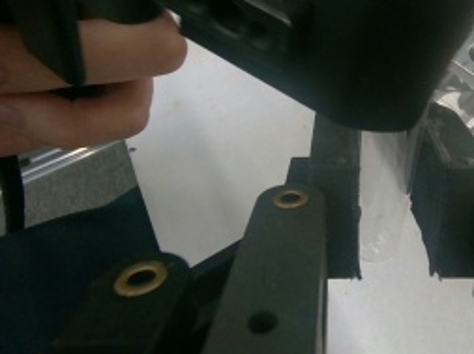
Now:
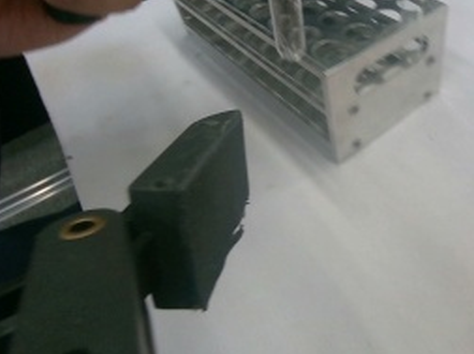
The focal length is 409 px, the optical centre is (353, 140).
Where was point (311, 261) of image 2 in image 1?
[448, 325]
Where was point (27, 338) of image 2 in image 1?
on the gripper
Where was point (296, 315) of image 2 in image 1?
out of view
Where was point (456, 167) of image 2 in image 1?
out of view
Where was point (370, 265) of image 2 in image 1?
out of view
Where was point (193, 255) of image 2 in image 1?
on the gripper
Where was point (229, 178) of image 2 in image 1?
on the gripper
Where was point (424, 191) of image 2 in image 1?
out of view
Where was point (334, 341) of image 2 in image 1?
out of view
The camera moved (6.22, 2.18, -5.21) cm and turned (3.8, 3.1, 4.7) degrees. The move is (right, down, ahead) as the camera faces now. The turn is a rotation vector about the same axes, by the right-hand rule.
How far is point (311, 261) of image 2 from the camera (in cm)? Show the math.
In image 1: (448, 325)
Lens distortion: small
Without the rotation = (448, 325) rotated by (-3.8, -3.1, -4.7) degrees = (444, 348)
Shift in x = 444 - 311 = 133 px
Pixels from centre = 444 - 353 = 91 px
Depth = (focal length · move right - pixels from centre · move ahead) / shift = (409 · 6.22 - 91 · (-5.21)) / 133 = (2543.98 - (-474.11)) / 133 = 3018.09 / 133 = 22.7 cm
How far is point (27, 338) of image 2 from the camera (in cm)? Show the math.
In image 1: it moves with the camera, so can't triangulate
Depth by eye ≈ 4.9 cm
